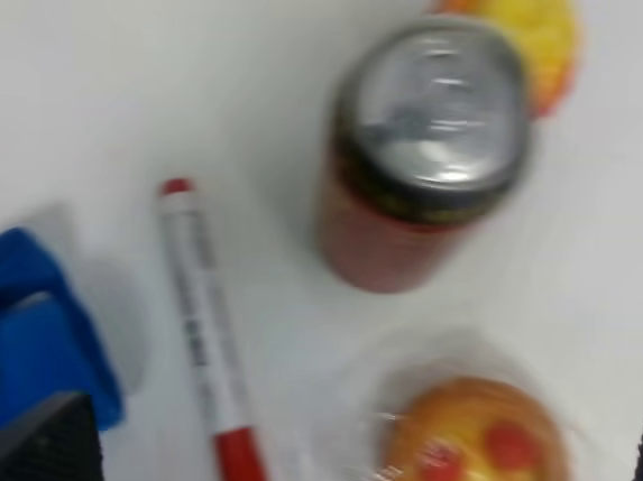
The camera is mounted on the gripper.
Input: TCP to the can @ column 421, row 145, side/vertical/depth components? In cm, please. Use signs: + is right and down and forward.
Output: (+1.3, -3.6, +8.5)
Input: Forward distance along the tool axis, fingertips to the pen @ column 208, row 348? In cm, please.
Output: 13.3
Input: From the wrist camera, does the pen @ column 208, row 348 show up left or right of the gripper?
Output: left
